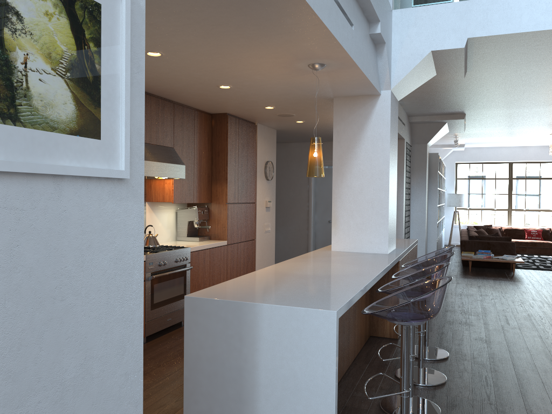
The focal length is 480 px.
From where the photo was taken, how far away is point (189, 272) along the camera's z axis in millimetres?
5310

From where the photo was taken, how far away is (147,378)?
375 centimetres

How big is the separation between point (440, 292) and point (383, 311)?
1.01 feet

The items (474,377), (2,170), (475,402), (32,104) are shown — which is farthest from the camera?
(474,377)

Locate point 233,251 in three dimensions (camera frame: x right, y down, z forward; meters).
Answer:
(-0.56, 0.59, 6.33)

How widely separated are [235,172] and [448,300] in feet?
11.4

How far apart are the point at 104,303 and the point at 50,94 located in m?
0.51

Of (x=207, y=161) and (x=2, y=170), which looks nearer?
(x=2, y=170)

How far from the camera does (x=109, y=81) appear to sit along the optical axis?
3.81ft

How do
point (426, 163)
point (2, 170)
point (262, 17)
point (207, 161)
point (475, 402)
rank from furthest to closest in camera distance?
point (426, 163) > point (207, 161) > point (475, 402) > point (262, 17) > point (2, 170)

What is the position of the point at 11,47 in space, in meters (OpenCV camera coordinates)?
(-0.50, -0.30, 0.91)

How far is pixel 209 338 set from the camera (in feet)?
8.87

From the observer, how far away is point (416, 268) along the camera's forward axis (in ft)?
13.3

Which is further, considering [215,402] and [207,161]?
[207,161]

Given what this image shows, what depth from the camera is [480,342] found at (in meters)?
4.81

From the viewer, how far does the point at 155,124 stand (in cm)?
506

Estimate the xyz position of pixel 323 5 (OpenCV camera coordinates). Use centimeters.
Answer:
(29, -122, 289)

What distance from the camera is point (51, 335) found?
1023mm

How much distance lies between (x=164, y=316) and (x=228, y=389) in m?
2.38

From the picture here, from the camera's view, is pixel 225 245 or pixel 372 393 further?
pixel 225 245

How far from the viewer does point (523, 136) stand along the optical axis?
11.8 metres

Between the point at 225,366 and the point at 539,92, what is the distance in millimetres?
6434

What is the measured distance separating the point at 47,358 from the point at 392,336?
4.31 metres
